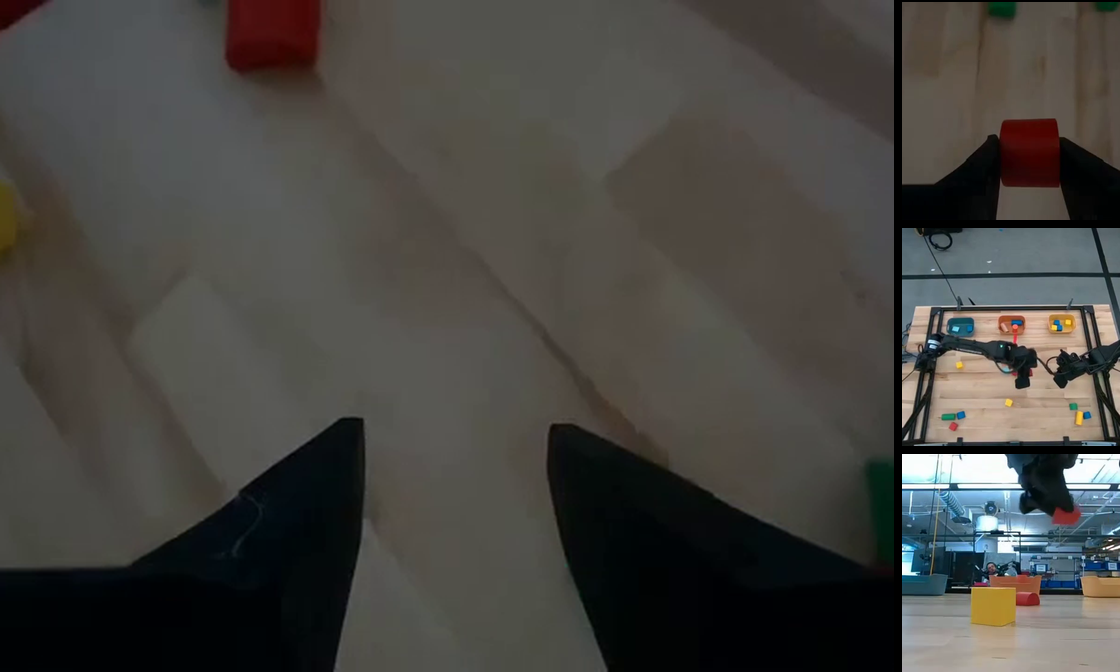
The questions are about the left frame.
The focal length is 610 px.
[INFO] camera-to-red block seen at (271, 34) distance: 9.2 inches
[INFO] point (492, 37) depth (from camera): 9.2 inches
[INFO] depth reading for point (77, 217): 10.4 inches
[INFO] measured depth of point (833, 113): 8.1 inches
